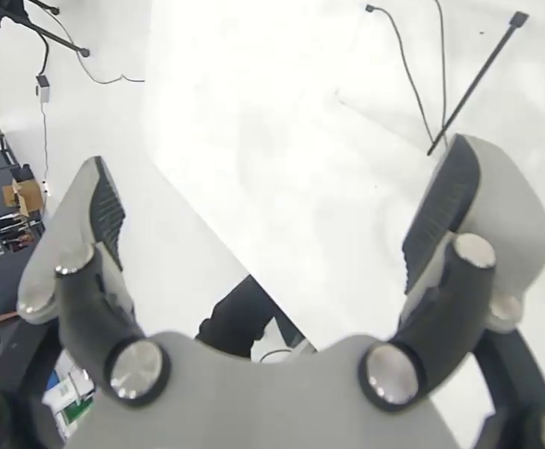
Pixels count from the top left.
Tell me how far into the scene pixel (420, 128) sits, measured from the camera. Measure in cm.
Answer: It's about 19.6cm away.
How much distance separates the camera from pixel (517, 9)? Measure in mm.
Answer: It's about 139mm away.
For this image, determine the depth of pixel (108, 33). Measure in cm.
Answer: The depth is 164.9cm.
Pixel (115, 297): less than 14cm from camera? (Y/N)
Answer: Y.
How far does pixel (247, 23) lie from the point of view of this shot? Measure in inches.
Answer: Somewhere near 9.6in.
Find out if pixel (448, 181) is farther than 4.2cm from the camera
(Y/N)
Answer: Y.
